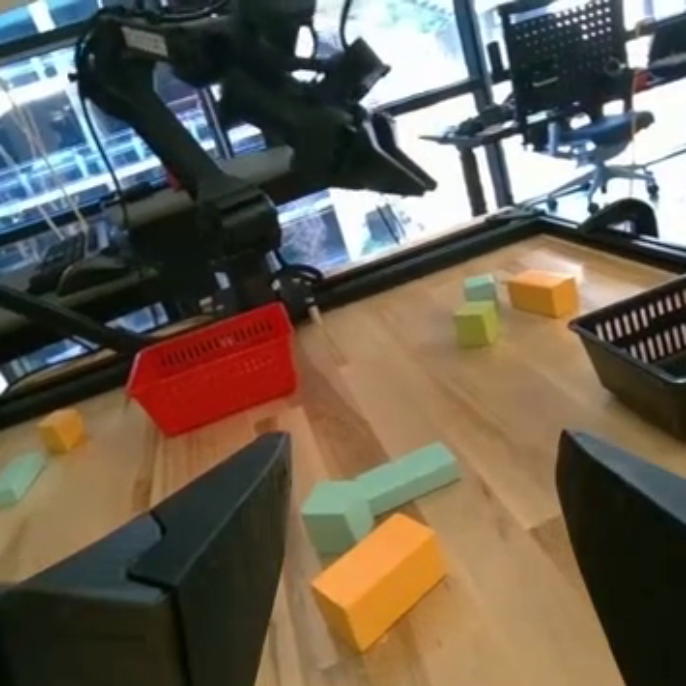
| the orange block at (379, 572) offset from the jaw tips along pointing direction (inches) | 5.8 |
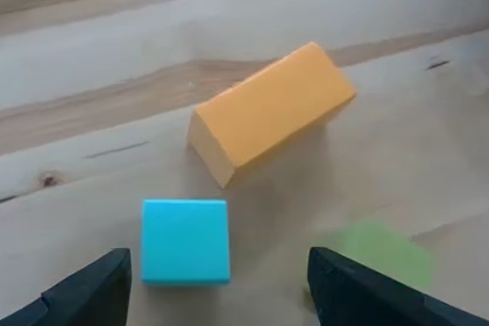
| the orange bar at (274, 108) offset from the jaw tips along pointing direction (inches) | 2.1 |
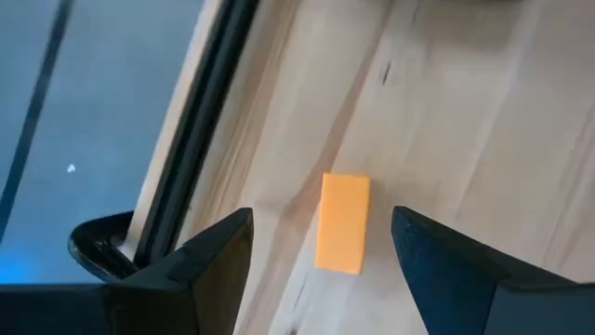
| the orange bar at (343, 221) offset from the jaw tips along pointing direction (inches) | 2.6 |
